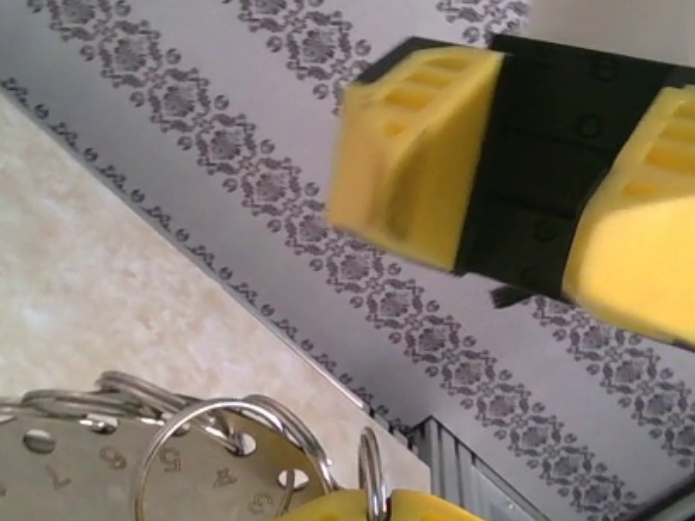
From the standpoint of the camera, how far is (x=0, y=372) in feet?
1.274

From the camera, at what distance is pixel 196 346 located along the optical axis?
1.765ft

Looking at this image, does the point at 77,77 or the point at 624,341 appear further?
the point at 624,341

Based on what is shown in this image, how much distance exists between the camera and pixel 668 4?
16.7 cm

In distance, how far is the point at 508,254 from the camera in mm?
194

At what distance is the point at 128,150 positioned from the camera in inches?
26.63

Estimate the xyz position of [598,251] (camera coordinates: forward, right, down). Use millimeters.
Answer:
(110, 42, -2)

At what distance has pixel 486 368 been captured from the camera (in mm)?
736

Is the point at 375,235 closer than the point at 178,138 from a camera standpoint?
Yes

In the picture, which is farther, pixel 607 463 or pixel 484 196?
pixel 607 463

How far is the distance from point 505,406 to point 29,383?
0.519 m

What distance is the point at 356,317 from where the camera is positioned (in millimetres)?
725

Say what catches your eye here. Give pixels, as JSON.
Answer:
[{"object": "keyring", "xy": [206, 457]}]

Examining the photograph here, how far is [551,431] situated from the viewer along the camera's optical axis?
762mm

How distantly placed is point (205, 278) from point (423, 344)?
25.3 cm

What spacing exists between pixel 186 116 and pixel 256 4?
12.6 cm

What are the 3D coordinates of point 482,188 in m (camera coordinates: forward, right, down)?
(0.185, 0.037, -0.020)

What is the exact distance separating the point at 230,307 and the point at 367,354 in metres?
0.190
